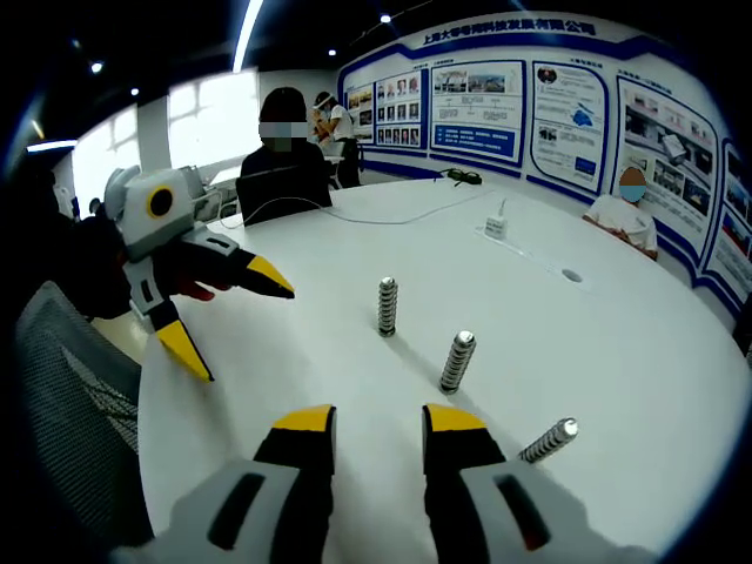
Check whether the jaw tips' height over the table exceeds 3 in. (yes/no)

No

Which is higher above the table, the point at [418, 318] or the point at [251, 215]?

The point at [251, 215]

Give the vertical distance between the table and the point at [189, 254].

4.0 in

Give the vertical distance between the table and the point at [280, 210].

0.6 in

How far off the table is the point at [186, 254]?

4.0 in

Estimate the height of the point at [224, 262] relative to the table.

3.5 in

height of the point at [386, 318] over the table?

0.8 in

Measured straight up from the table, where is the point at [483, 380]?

0.0 in

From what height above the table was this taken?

6.6 in

